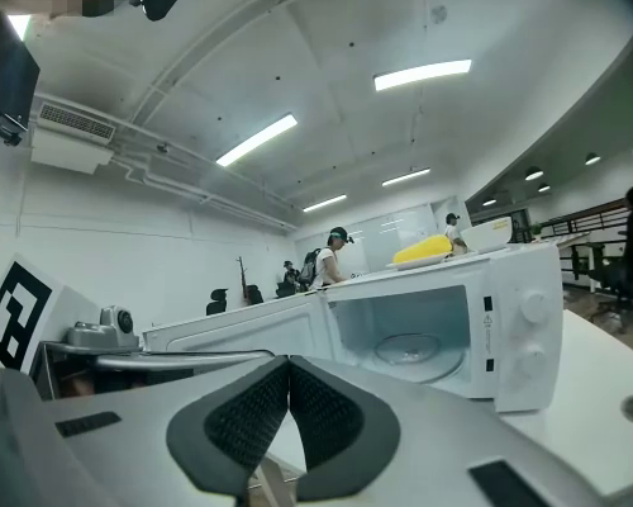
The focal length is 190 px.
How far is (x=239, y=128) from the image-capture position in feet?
9.202

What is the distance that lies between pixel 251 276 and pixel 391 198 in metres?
4.648

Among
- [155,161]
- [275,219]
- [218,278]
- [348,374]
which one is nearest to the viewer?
[348,374]

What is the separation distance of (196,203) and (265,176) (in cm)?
189.3

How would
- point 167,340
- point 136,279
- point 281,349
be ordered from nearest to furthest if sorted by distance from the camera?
point 167,340 → point 281,349 → point 136,279

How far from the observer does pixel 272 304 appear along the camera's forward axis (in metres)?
0.339

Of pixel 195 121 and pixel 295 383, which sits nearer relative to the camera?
pixel 295 383

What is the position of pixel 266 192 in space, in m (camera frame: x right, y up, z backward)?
(-1.352, 1.725, -5.078)

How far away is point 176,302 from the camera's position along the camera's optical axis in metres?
2.596

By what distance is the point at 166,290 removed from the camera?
2.502 metres

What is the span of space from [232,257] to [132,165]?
266.4cm

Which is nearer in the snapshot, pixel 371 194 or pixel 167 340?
pixel 167 340

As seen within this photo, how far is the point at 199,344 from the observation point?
23.6 centimetres

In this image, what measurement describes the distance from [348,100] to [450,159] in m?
3.571

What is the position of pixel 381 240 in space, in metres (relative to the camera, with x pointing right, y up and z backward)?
(1.937, 0.404, -5.643)

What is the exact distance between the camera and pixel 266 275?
4.829 meters

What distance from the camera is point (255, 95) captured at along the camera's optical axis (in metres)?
2.296

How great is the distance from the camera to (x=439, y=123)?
3.498m

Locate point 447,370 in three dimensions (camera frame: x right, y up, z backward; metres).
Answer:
(0.264, -0.219, -0.303)

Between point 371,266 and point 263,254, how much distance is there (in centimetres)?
311.6

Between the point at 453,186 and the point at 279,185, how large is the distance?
4917 mm

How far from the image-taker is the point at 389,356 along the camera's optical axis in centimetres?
44.4

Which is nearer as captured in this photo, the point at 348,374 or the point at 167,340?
the point at 348,374
